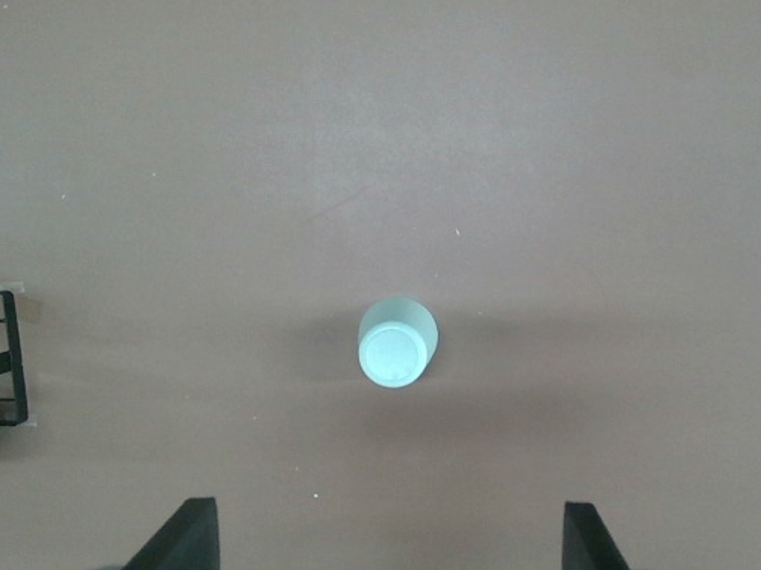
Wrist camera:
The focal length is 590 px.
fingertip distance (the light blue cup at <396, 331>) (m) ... 0.316
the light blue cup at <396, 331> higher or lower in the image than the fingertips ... higher
